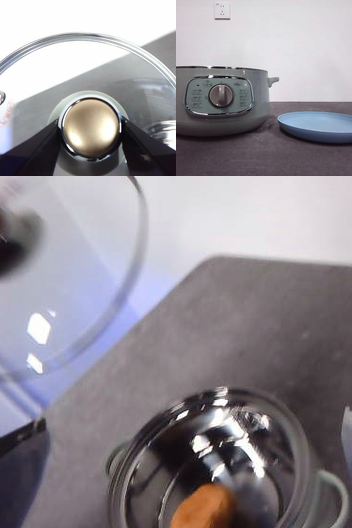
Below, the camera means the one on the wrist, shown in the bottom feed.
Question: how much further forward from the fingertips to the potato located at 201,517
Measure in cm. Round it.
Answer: 25 cm

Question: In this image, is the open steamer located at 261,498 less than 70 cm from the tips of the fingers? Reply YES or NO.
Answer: YES

